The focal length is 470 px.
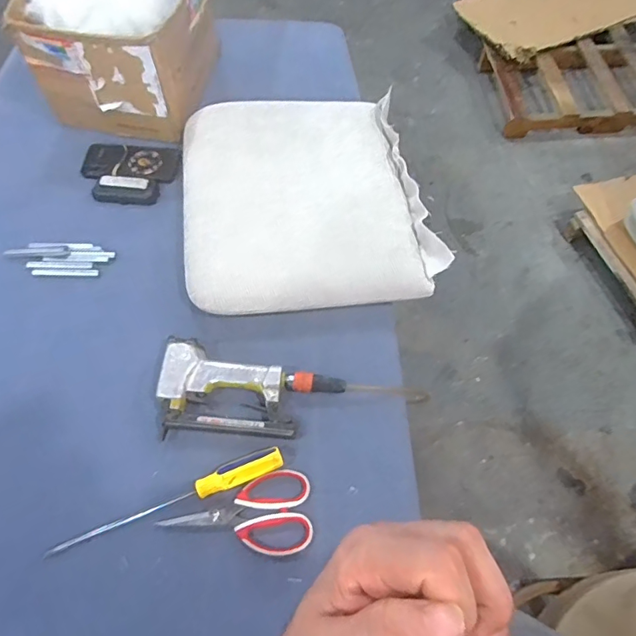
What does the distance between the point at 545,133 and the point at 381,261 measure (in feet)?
5.293

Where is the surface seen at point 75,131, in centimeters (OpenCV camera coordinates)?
(-45.0, -34.5, 90.7)

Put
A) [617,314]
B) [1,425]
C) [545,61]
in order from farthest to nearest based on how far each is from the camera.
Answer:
1. [545,61]
2. [617,314]
3. [1,425]

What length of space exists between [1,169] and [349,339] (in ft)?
2.255

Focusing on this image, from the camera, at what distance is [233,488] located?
0.605m

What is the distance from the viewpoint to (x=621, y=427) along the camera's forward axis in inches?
53.35

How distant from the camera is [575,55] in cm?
215.6

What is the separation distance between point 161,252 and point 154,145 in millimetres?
245

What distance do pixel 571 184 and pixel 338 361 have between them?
1.550m

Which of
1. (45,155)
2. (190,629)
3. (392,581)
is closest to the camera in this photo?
(392,581)

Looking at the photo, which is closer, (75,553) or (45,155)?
(75,553)

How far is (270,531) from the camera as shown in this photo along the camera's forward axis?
0.585 m

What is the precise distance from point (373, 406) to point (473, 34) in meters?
2.274

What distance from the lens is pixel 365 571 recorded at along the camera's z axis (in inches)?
8.71

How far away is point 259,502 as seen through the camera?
603 millimetres

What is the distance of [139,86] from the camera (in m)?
0.819

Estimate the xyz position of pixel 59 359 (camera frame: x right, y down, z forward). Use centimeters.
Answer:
(-36.8, 6.0, 68.7)

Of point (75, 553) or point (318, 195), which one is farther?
point (318, 195)

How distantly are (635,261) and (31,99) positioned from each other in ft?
5.626

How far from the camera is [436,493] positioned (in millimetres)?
1299

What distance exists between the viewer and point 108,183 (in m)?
0.834

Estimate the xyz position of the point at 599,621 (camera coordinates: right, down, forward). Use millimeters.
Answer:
(397, 428, 639)

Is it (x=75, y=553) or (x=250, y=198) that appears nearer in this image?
(x=75, y=553)
